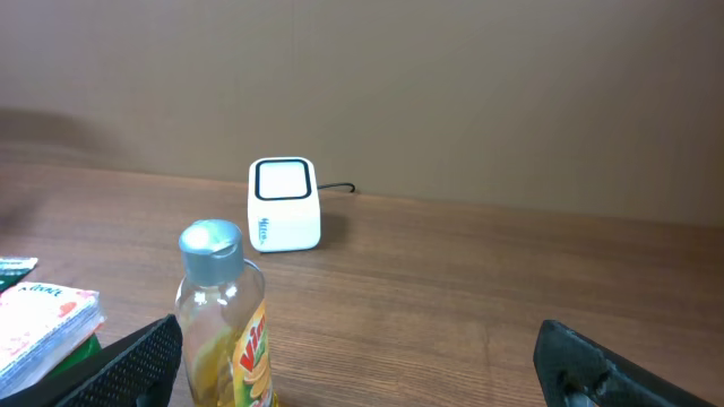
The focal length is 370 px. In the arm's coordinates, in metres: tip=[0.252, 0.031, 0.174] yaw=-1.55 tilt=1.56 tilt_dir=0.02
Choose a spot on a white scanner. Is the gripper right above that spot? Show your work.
White scanner: at (285, 224)
Spot straight below the gripper: below the image
Error right in the image ≈ -0.088 m
Error up in the image ≈ 0.330 m
Image right, in the arm's axes = (cos(yaw), sin(yaw)) = (cos(-1.55), sin(-1.55)) = (0.021, -1.000)
Image up, in the arm's axes = (-sin(yaw), cos(yaw)) = (1.000, 0.021)
Move = error right × image right + error up × image up = -0.088 × (0.021, -1.000) + 0.330 × (1.000, 0.021) = (0.328, 0.095) m
New position = tip + move = (0.252, 0.031) + (0.328, 0.095) = (0.580, 0.126) m
Length of the move = √(0.328² + 0.095²) = 0.341 m
Lined up (within 0.02 m)? 0.341 ≥ 0.02, so no
